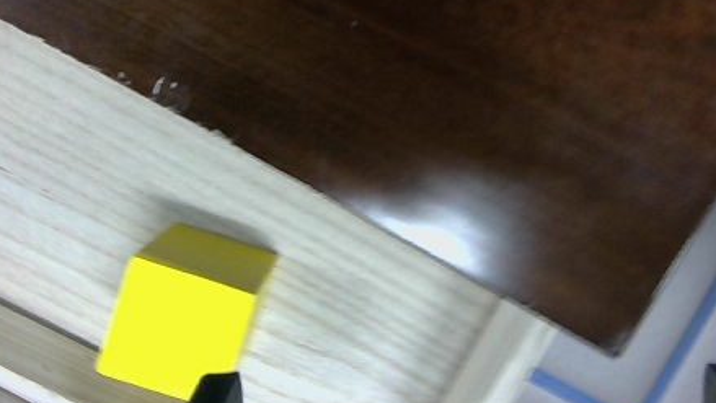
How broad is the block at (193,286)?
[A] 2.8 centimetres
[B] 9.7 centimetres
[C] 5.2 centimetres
C
